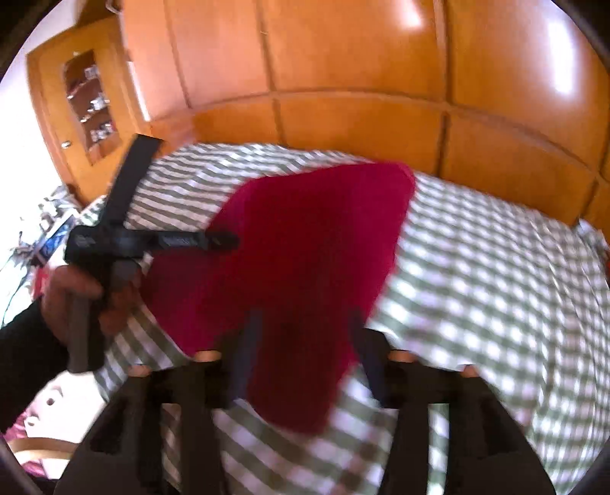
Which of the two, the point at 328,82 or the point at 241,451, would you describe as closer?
the point at 241,451

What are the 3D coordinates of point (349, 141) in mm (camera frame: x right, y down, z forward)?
(98, -249, 471)

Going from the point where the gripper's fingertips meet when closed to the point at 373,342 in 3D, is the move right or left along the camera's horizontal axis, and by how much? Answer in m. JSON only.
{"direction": "right", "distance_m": 0.027}

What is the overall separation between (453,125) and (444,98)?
0.181 ft

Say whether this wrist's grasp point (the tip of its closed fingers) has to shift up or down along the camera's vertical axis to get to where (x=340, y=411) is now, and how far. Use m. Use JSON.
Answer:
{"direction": "down", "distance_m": 0.094}

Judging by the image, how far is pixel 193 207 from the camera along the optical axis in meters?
0.400

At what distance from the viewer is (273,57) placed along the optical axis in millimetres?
392

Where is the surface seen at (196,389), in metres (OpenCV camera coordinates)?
(-0.034, 0.042, 0.060)

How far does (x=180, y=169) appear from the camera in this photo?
1.834 ft

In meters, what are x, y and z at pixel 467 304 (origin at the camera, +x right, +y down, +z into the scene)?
(0.174, 0.053, 0.204)

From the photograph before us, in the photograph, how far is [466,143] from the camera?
1.068 ft

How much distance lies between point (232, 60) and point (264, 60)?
0.349ft

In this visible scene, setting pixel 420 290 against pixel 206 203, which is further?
pixel 206 203

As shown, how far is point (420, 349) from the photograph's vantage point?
0.183m

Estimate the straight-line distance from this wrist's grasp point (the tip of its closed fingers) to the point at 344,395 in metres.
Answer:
0.100

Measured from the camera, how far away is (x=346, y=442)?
14.2 cm

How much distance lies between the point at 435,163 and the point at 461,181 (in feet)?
0.213

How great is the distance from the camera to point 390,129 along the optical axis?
402 mm

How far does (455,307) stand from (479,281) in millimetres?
53

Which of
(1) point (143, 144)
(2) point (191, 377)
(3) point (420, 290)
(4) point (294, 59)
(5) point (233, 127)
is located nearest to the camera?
(2) point (191, 377)

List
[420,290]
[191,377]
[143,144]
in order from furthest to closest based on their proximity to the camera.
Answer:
1. [420,290]
2. [143,144]
3. [191,377]

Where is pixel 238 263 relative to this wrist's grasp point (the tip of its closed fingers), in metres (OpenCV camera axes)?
(-0.070, -0.027, 0.108)

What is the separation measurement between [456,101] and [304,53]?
31.4 centimetres

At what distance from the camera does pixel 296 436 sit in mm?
151

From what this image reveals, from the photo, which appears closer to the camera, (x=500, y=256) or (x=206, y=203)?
(x=500, y=256)

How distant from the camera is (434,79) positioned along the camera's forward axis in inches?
11.04

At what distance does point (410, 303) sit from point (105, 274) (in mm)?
268
